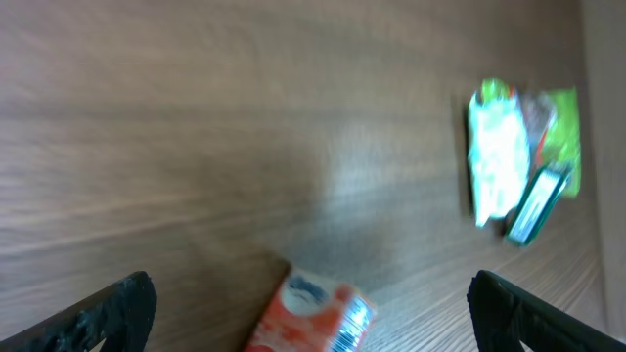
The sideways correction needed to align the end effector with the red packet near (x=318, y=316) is 3 millimetres to the right.
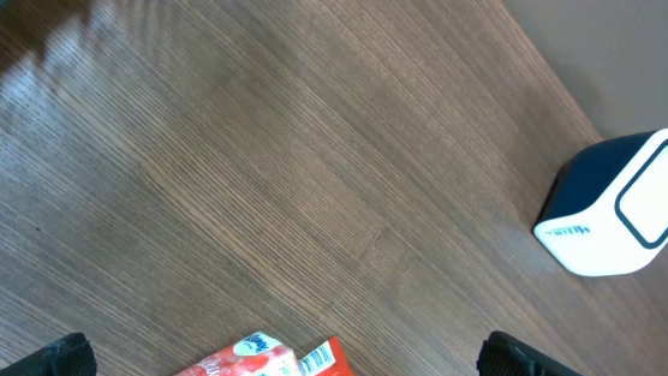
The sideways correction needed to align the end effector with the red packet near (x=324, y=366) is 25 millimetres to the right.
